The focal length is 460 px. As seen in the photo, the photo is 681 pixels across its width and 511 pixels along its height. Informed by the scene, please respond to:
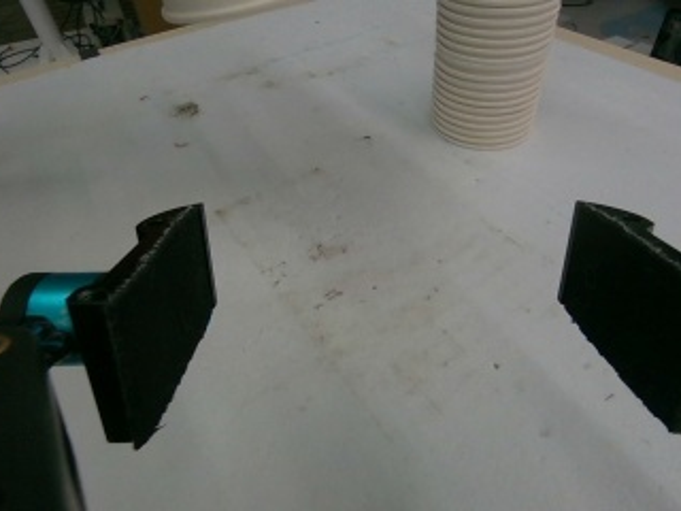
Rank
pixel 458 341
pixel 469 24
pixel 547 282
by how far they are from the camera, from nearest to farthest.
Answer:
1. pixel 458 341
2. pixel 547 282
3. pixel 469 24

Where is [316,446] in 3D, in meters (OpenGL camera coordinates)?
(-0.009, -0.073, -0.177)

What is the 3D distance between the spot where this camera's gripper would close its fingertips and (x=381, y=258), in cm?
13.3

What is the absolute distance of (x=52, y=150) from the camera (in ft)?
1.153

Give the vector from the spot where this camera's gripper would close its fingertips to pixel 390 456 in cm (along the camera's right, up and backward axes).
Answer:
(0.8, -6.7, -6.0)

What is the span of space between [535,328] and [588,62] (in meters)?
0.301

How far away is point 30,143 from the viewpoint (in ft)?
1.183

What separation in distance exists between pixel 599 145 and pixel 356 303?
207 mm

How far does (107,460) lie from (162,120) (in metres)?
0.273

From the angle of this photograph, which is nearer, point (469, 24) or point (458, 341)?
point (458, 341)

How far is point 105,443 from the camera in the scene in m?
0.184

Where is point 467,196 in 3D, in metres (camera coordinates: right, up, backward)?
(0.076, 0.035, -0.276)

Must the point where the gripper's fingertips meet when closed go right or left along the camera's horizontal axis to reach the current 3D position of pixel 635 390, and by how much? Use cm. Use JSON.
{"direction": "right", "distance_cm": 4.4}

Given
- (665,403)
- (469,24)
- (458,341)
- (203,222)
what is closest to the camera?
(665,403)

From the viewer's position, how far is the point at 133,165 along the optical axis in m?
0.327

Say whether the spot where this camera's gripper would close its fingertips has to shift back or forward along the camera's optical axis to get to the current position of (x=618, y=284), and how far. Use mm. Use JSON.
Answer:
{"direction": "back", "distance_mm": 23}

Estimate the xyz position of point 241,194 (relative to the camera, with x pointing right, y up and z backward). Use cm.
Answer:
(-6.2, 3.8, -29.4)

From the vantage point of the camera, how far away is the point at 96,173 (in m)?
0.324

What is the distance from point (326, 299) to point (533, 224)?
123 millimetres

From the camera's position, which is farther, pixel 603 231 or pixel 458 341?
pixel 458 341

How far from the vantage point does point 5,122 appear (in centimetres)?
38.8

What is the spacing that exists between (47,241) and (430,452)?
246 millimetres

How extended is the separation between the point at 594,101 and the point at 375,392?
0.294 metres

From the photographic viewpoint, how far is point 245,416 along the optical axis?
18.8 cm

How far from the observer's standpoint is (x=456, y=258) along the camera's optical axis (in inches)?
9.47

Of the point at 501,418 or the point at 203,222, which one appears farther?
the point at 501,418

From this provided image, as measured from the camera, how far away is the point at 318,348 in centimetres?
20.8
